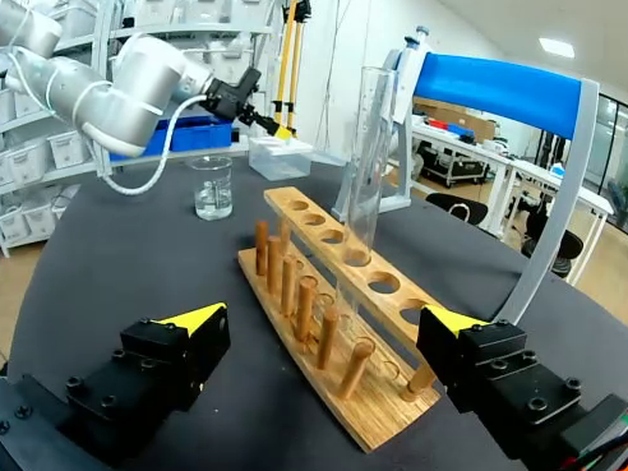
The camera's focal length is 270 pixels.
(1) What depth would a depth sensor at the camera report for pixel x=433, y=89 in cm? Number only.
Solution: 27.4
(2) Distance to pixel x=273, y=97 exceeds distance to pixel x=469, y=261 by how much in cm? Number only.
Solution: 132.0
(3) What's the camera's distance to pixel x=451, y=98 in cm? Number only.
Solution: 25.8
(4) Under 30 centimetres from the camera, pixel x=384, y=359? (Y/N)
Solution: Y
(5) Depth of pixel x=467, y=176 from the viewer in cm? Number only.
Solution: 313.5
(6) does pixel x=406, y=138 exceed 30 centimetres in distance from the camera
(Y/N)
Solution: Y
